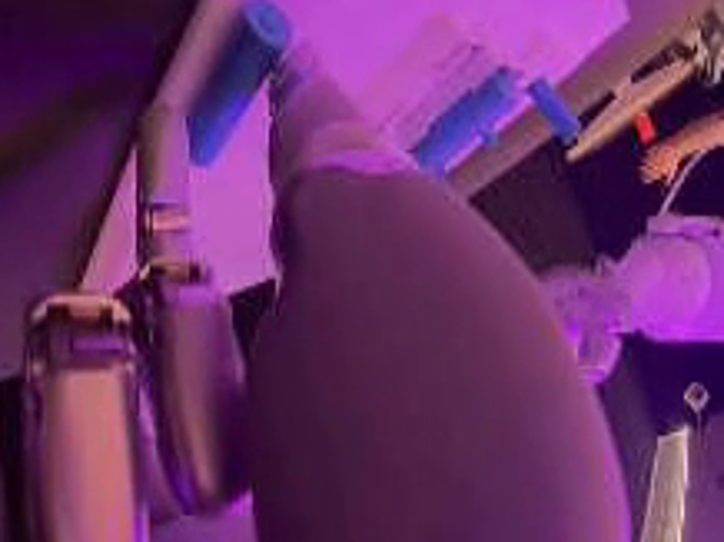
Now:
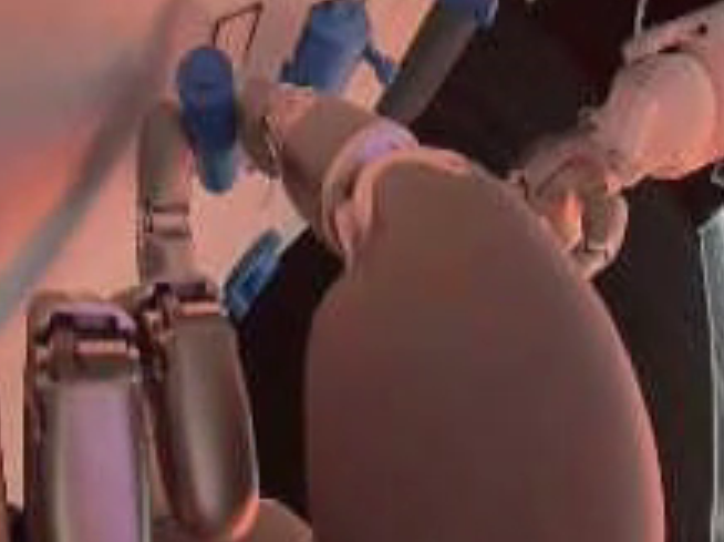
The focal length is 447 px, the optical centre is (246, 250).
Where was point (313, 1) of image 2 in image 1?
[502, 64]
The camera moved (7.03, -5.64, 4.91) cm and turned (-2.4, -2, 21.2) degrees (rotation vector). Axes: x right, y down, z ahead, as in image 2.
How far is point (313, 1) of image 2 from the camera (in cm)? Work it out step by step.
In image 1: (502, 64)
Lens distortion: too large to triangulate
Depth by eye ~ 12.5 cm
